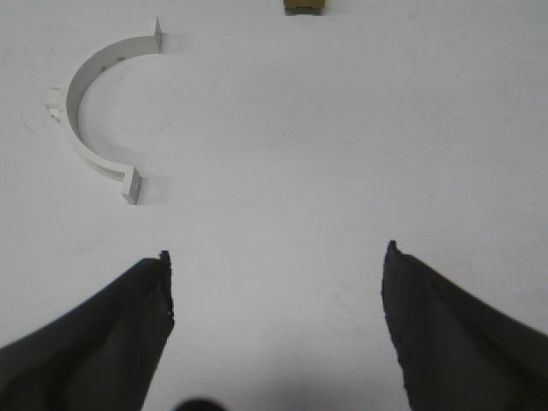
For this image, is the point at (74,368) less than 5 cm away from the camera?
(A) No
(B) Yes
(A) No
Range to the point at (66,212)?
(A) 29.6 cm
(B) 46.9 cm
(A) 29.6 cm
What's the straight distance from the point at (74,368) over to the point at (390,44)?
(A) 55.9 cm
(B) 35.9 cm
(B) 35.9 cm
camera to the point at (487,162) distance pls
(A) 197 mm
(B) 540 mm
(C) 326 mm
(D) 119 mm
(C) 326 mm
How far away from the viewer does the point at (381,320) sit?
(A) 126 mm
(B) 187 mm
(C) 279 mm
(C) 279 mm
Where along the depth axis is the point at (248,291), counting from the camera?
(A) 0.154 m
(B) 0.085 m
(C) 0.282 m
(C) 0.282 m
